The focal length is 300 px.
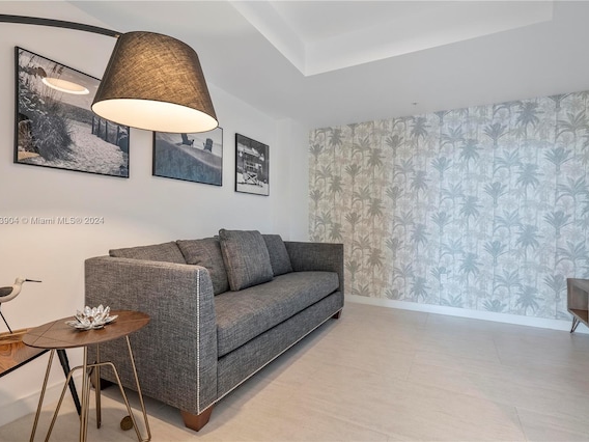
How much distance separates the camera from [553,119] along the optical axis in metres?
2.86

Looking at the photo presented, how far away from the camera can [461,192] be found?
3.24 m

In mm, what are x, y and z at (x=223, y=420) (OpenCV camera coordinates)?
(-355, 1001, 1531)

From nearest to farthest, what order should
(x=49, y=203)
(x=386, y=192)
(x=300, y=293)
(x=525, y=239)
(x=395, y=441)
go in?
(x=395, y=441), (x=49, y=203), (x=300, y=293), (x=525, y=239), (x=386, y=192)

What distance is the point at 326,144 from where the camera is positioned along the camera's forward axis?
4036 mm

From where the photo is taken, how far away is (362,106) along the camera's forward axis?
10.6 feet

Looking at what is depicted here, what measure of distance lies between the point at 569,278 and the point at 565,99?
1.69 meters

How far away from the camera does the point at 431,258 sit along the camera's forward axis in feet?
11.1

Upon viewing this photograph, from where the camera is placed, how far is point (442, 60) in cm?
227

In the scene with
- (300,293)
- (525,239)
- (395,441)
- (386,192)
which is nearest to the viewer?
(395,441)

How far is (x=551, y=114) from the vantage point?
2868mm

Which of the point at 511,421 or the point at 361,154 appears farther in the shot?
the point at 361,154

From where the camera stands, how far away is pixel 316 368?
6.72 ft

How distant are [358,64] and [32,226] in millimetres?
2383

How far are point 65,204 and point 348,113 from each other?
282 centimetres

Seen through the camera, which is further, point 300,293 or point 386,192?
point 386,192

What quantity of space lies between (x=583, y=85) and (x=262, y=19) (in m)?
2.86

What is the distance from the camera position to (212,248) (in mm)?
2345

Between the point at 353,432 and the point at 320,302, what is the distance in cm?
122

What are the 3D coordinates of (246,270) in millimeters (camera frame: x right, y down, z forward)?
(-372, 382, 2363)

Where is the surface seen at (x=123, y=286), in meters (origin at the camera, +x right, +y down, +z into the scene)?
(-0.87, 0.34, 1.57)

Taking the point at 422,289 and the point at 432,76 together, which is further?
the point at 422,289

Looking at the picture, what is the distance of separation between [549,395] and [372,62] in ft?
8.10
